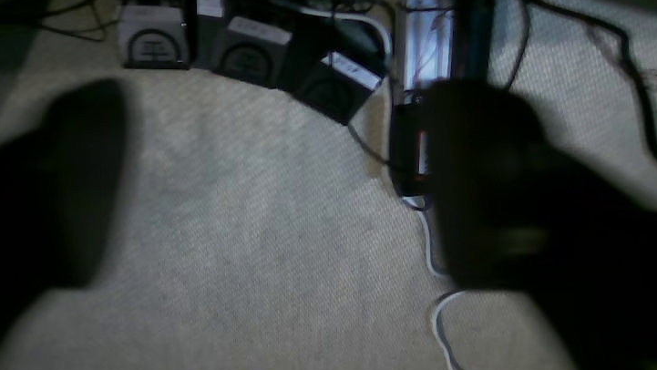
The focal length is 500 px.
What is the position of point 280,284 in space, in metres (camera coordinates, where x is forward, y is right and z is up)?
(0.808, -0.080, -0.158)

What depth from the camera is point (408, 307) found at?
2.782 feet

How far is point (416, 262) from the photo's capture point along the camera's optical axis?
2.641 ft

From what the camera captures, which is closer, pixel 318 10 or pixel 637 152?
pixel 318 10

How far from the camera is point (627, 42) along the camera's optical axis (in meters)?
0.689

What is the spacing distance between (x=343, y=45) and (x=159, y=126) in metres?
0.273

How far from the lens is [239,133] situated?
0.671 metres

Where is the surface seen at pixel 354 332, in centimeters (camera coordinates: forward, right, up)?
(86.9, 4.0, -24.6)

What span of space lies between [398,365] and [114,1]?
74.5 cm

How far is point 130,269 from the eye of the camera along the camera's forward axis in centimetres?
77.6

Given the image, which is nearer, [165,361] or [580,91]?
[580,91]

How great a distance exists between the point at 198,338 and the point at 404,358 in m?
0.358

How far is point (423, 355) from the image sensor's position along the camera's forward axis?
90.3 cm

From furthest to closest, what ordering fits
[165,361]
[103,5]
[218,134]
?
[165,361] > [218,134] > [103,5]

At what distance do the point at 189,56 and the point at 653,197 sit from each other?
734 millimetres

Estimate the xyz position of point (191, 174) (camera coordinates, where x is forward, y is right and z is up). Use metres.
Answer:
(0.698, -0.197, 0.015)

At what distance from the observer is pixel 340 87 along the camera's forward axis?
1.986 feet

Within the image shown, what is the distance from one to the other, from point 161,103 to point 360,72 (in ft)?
0.875

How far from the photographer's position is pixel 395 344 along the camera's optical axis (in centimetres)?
88.6

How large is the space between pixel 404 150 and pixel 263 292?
1.088 ft

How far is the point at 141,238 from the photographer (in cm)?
74.7

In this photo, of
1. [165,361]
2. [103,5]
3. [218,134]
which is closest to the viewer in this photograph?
[103,5]
